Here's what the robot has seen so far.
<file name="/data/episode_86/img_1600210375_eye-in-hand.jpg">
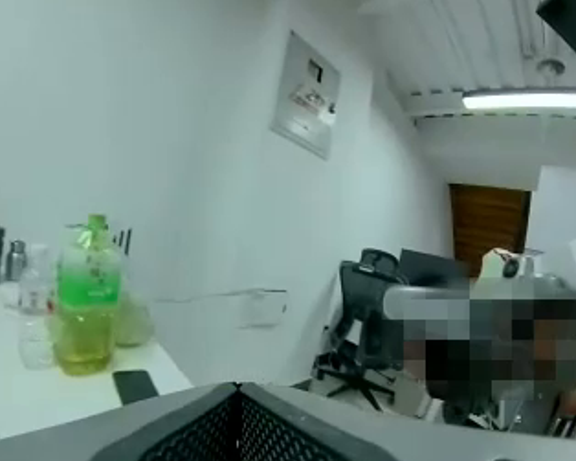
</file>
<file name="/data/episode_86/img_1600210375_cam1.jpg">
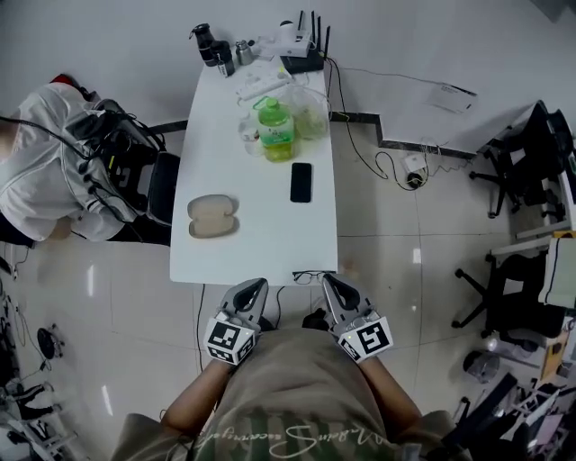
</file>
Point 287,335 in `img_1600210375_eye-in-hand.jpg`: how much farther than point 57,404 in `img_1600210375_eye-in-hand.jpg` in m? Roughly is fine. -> About 1.4 m further away.
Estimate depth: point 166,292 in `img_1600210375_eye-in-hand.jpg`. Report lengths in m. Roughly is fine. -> Approximately 1.2 m.
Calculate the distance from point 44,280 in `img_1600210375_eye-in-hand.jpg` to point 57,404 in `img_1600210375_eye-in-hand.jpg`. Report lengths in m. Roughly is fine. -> Roughly 0.2 m.
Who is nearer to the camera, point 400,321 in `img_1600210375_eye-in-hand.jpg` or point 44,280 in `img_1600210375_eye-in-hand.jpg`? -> It looks like point 400,321 in `img_1600210375_eye-in-hand.jpg` is nearer.
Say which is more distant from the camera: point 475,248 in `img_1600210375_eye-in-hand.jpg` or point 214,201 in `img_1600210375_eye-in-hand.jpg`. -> I think point 475,248 in `img_1600210375_eye-in-hand.jpg`.
